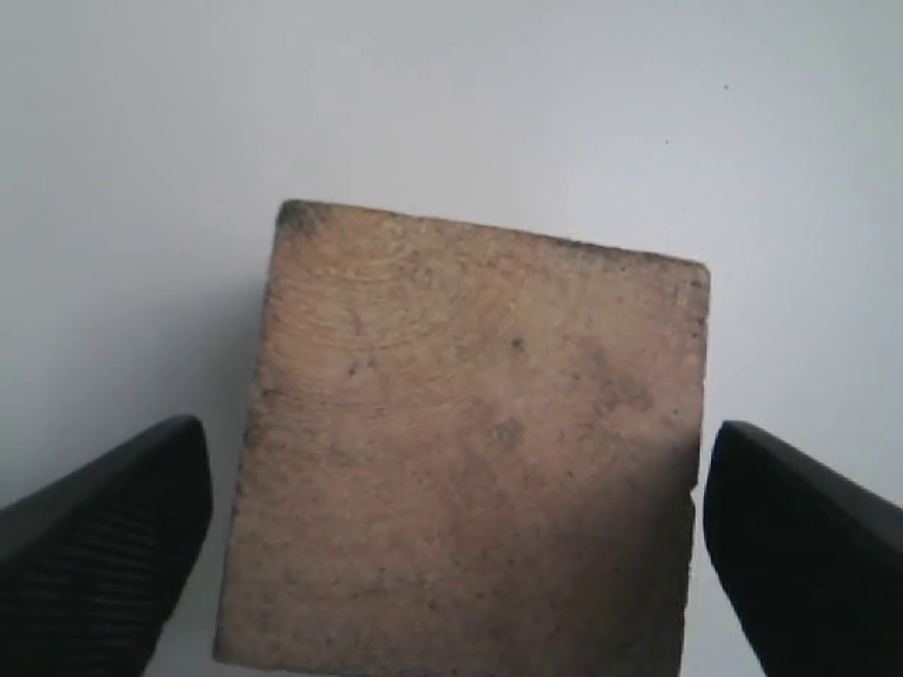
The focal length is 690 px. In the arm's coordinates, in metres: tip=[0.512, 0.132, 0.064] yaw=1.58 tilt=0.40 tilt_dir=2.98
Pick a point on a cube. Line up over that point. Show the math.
Cube: pixel (473, 444)
Where the gripper would land: (459, 505)
Offset right in the image ≈ 0.000 m
Offset up in the image ≈ 0.014 m
Image right, in the arm's axes = (cos(yaw), sin(yaw)) = (cos(1.58), sin(1.58)) = (-0.009, 1.000)
Image up, in the arm's axes = (-sin(yaw), cos(yaw)) = (-1.000, -0.009)
Move = offset right · image right + offset up · image up = 0.000 · (-0.009, 1.000) + 0.014 · (-1.000, -0.009) = (-0.014, 0.000) m
Goal = tip + move = (0.512, 0.132) + (-0.014, 0.000) = (0.498, 0.132) m
Distance to move = √((-0.014)² + 0.000²) = 0.014 m
Already lined up (within 0.02 m)? 0.014 < 0.02, so yes
